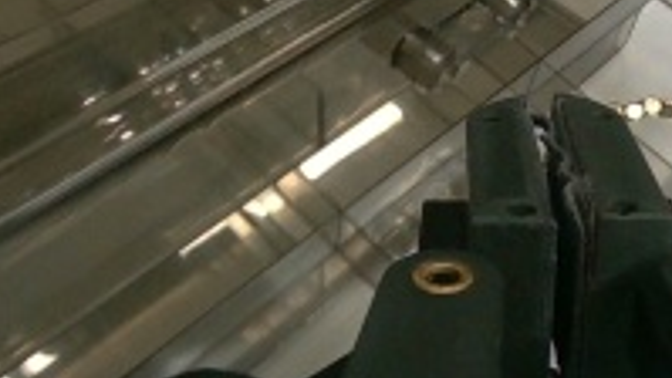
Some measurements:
**Question:** Pick the nearer of the spot at [619, 302] and the spot at [369, 35].
**Answer:** Closer: the spot at [619, 302]

**Question:** How much depth separates the spot at [579, 372] from the spot at [332, 214]?
**Answer:** The spot at [332, 214] sits 9.0 centimetres further back.

**Question:** I'd like the distance from the camera to the spot at [467, 352].
**Answer:** The depth is 6.3 centimetres.

**Question:** Pick the nearer of the spot at [363, 62] and the spot at [454, 369].
**Answer:** The spot at [454, 369] is in front.

**Question:** Measure the straight-line distance from the spot at [332, 214] to the spot at [467, 352].
**Answer:** Around 10.9 centimetres.

**Question:** How far is it from the spot at [363, 62] over to the spot at [619, 302]?
**Answer:** That's roughly 7.8 centimetres.

